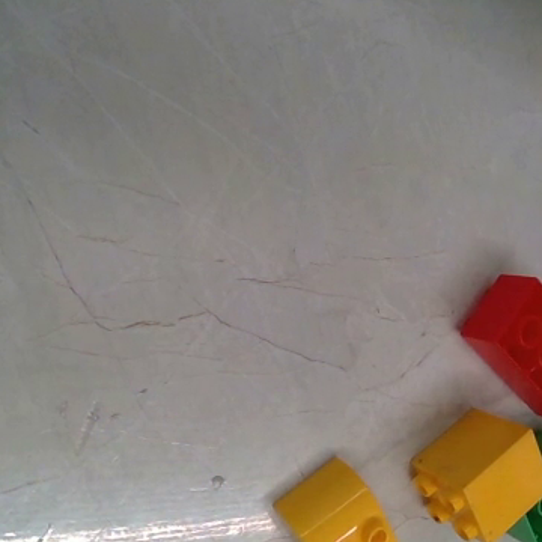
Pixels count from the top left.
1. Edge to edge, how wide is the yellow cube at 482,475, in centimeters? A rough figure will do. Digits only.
5
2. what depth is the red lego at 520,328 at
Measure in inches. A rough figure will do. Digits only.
9
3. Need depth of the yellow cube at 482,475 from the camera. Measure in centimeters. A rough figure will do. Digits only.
22
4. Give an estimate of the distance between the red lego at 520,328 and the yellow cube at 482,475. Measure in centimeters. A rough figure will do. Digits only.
6
